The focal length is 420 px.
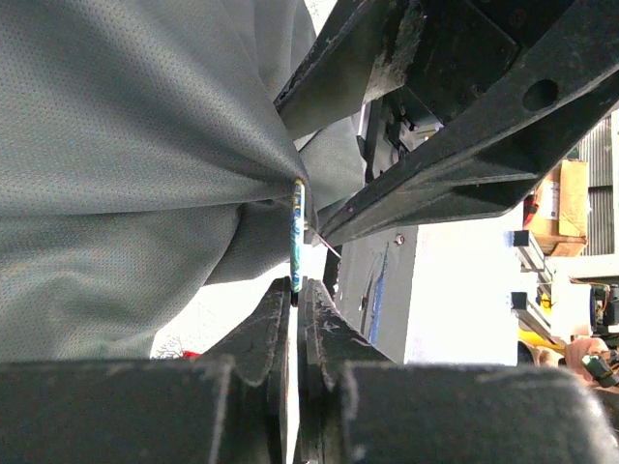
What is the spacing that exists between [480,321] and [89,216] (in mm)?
526

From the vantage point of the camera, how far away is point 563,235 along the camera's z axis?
4.124 ft

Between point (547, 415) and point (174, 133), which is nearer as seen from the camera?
point (547, 415)

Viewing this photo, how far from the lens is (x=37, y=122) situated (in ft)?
0.396

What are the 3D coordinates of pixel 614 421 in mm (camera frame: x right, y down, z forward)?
(656, 409, 886)

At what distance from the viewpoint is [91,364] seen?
3.3 centimetres

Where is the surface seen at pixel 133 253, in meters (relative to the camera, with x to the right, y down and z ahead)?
(-0.071, 0.009, 0.168)

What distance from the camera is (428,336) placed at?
0.424 m

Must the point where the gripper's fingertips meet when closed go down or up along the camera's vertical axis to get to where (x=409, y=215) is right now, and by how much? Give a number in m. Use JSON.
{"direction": "up", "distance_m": 0.027}

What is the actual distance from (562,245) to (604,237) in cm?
271.3

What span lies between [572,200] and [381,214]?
139.9 cm

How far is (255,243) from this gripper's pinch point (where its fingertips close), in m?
0.056

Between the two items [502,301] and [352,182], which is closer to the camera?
[352,182]

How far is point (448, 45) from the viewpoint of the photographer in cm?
15.9

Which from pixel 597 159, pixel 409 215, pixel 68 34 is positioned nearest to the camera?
pixel 68 34

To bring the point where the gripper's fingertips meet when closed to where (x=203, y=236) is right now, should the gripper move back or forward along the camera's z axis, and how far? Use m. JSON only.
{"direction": "forward", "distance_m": 0.043}

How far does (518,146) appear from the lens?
0.471ft

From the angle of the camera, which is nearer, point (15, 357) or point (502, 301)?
point (15, 357)

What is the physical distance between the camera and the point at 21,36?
4.42 inches

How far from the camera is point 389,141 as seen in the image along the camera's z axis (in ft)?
1.183

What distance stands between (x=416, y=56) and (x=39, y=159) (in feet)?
0.475

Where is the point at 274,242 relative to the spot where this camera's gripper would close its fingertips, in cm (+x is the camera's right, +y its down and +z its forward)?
(-1.3, -1.5, 4.8)

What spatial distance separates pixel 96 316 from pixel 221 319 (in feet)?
0.256

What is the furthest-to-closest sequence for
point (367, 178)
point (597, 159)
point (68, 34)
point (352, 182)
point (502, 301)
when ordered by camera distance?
1. point (597, 159)
2. point (502, 301)
3. point (367, 178)
4. point (352, 182)
5. point (68, 34)

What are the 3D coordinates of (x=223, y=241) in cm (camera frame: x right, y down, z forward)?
(-4.0, 0.4, 19.6)

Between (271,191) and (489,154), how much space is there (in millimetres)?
75

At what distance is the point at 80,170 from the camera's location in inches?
5.09
